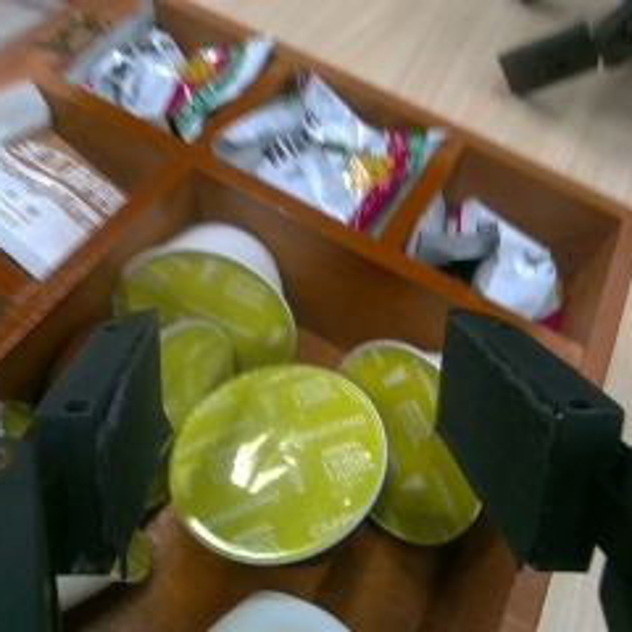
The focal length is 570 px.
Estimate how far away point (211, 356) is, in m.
0.153
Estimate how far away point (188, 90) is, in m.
0.191
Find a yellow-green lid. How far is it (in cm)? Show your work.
Pixel: (280, 443)
Edges: (172, 463), (385, 463)
Apparent size = 385 - 172 = 213 px
Actual size ≈ 5.2 cm
Depth = focal length · actual size / apparent size = 570 · 5.2 / 213 = 13.9 cm
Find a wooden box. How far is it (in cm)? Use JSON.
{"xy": [364, 296], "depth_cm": 16.7}
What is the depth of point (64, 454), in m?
0.070
